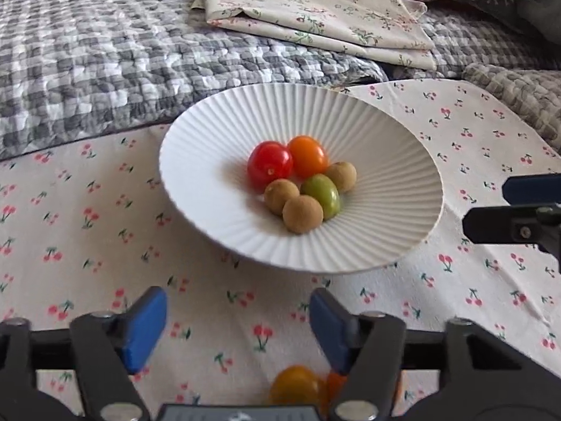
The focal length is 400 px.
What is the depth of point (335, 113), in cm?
35.0
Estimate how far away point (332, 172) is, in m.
0.301
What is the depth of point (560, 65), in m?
0.532
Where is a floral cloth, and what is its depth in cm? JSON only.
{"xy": [355, 11], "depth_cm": 51.0}
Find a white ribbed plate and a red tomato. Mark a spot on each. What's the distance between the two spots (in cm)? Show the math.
White ribbed plate: pixel (394, 205), depth ≈ 28.1 cm
Red tomato: pixel (269, 164), depth ≈ 29.2 cm
Difference in the image plane ≈ 9.8 cm
Depth difference = 29.2 − 28.1 = 1.1 cm
Straight-line distance = √(difference in the image plane² + depth difference²) = √(9.8² + 1.1²) = 9.9 cm
